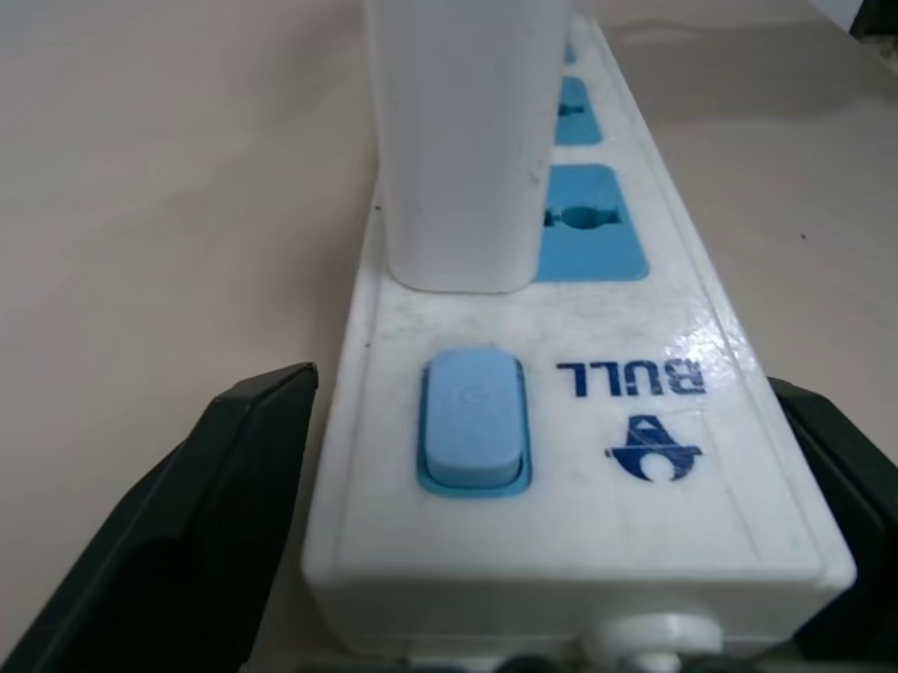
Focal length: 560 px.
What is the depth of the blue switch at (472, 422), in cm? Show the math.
True size ≈ 1.3 cm
Edges: (420, 422), (526, 422)
Apparent size = 526 − 420 = 106 px
Distance from the camera = focal length × true size ÷ apparent size = 560 × 1.3 ÷ 106 = 6.9 cm
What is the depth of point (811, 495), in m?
0.062
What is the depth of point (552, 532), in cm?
6.1
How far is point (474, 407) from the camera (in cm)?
6.8
